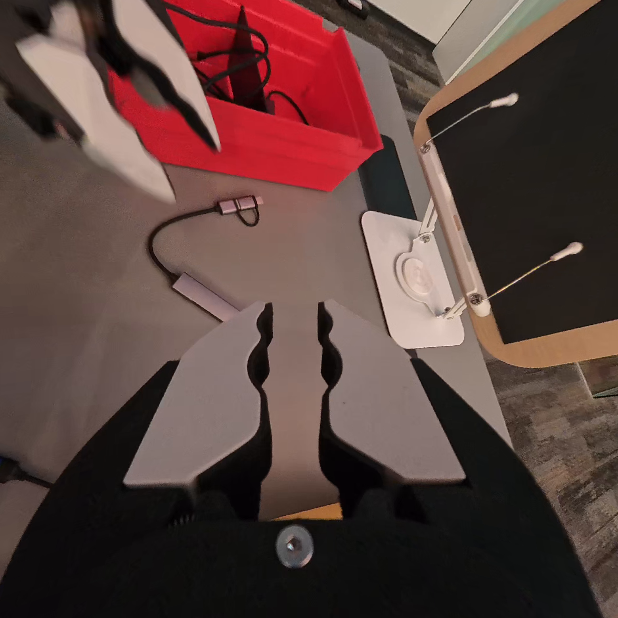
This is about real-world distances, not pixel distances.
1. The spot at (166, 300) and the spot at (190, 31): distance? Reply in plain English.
Looks like 0.359 meters.
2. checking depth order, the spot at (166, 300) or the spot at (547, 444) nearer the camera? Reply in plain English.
The spot at (166, 300) sits closer.
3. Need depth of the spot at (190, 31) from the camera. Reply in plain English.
The depth is 0.419 meters.
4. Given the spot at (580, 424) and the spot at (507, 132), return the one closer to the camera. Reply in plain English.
The closer one is the spot at (507, 132).
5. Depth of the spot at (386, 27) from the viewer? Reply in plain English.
2.765 meters, roughly.
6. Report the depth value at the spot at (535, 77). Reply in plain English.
Its depth is about 0.344 meters.
